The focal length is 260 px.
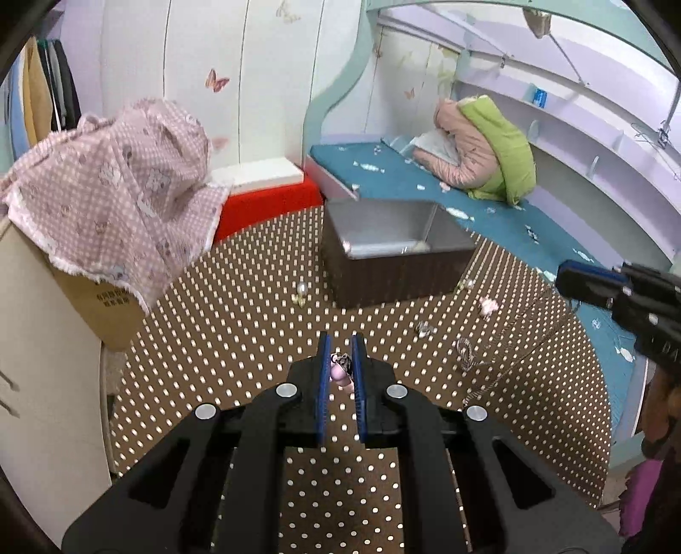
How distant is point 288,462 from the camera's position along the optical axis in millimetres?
146

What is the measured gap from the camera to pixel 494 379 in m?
0.21

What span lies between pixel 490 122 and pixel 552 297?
1.21 metres

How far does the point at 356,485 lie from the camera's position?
138 millimetres

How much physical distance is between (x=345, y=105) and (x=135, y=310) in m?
1.50

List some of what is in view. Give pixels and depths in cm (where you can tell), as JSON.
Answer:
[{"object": "chain", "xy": [505, 372]}, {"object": "open box", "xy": [383, 272], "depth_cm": 22.9}, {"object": "pink cloth", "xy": [111, 191]}, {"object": "small pink charm", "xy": [341, 373], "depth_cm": 11.7}, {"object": "dotted table", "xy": [238, 341], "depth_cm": 21.3}]

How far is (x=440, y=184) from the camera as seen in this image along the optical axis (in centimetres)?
125.1

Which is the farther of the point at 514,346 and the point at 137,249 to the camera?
the point at 137,249

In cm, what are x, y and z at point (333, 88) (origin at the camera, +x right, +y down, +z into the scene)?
(-4.3, -105.4, 121.5)

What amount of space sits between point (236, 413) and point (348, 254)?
15.7cm

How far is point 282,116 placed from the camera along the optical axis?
1227 millimetres

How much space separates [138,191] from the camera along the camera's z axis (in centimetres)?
51.0

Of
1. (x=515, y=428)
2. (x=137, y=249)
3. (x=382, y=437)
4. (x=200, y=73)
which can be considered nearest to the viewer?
(x=382, y=437)

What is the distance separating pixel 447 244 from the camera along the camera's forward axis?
287 mm

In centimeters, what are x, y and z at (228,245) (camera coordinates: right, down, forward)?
(-14.1, -3.7, 30.5)

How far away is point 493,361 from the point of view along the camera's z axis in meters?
0.22

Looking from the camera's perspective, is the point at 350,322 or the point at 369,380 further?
the point at 350,322

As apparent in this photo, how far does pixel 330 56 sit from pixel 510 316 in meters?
1.51
